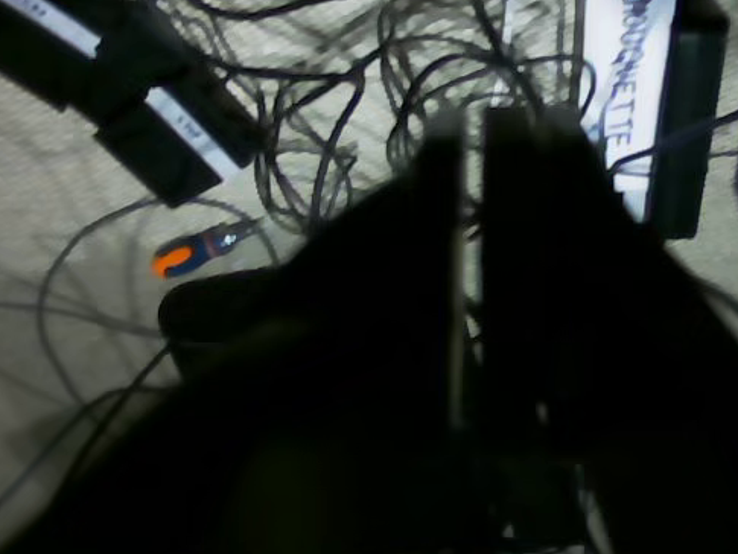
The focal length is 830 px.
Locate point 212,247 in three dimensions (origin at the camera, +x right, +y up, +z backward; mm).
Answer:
(-154, 32, -879)

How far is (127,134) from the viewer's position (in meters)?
0.76

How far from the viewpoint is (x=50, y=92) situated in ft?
2.42

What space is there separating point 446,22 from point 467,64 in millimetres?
43

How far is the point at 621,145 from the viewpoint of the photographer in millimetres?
693

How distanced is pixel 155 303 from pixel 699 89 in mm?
601

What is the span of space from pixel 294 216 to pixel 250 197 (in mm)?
47

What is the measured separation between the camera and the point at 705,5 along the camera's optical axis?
628mm

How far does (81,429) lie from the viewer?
1062 millimetres

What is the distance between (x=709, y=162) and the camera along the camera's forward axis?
76.1 cm

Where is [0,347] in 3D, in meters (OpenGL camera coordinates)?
(-0.400, -0.075, -1.000)

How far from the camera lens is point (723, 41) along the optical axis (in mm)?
629

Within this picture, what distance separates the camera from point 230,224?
0.86 m

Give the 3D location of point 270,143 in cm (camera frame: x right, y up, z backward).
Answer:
(-9.0, 12.8, -80.3)

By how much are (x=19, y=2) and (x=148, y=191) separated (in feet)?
0.73

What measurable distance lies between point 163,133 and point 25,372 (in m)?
0.41

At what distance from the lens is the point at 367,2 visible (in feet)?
2.33
